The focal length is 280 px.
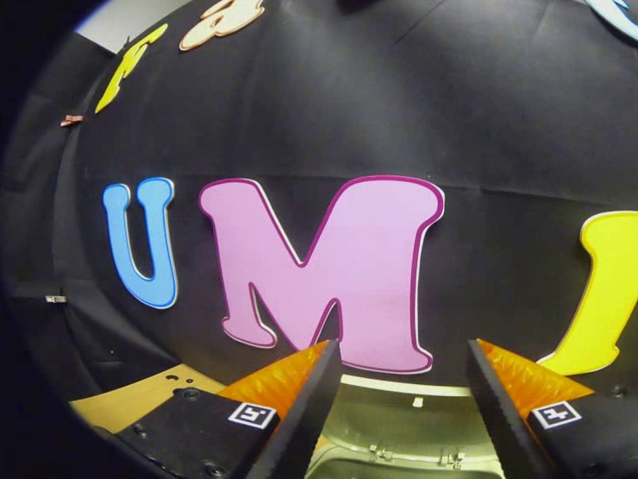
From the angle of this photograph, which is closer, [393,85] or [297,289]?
[393,85]

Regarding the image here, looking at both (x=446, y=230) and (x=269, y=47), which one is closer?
(x=446, y=230)

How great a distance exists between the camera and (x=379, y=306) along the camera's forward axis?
30.7cm

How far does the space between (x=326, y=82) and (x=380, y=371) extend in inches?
17.06

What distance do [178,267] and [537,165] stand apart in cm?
56.8

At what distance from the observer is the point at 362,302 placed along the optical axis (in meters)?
0.32

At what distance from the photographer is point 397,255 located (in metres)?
0.28

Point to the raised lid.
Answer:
(403, 417)

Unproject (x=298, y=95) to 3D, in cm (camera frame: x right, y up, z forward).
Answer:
(-3.9, 20.4, 31.2)

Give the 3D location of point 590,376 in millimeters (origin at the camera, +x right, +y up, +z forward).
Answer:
(365, -249, 205)

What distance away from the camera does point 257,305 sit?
0.39m

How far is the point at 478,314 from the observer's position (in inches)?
10.28

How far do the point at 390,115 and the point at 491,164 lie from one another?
124 mm

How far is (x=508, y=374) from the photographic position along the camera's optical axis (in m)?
0.09

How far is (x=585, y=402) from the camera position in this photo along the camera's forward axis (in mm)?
40

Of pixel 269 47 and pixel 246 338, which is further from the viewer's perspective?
pixel 246 338

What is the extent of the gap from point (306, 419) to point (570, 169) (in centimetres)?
31.9

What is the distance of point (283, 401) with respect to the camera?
0.291 feet
